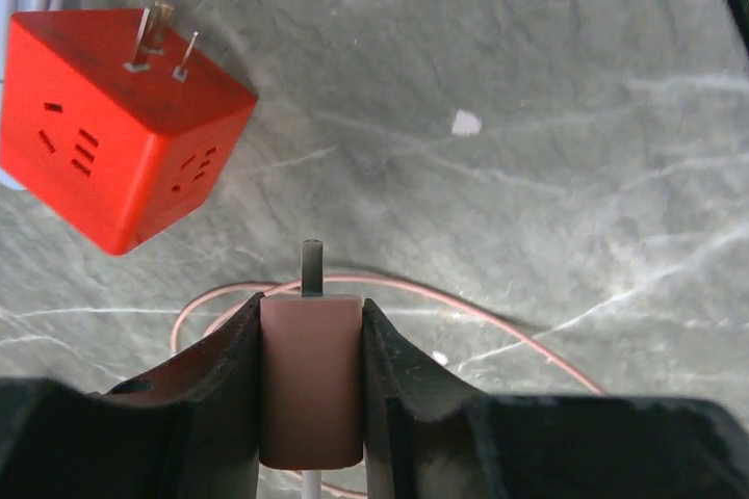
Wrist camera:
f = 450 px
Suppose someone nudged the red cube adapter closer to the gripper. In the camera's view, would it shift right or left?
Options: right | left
right
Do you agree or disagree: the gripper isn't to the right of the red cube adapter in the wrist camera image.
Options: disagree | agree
disagree
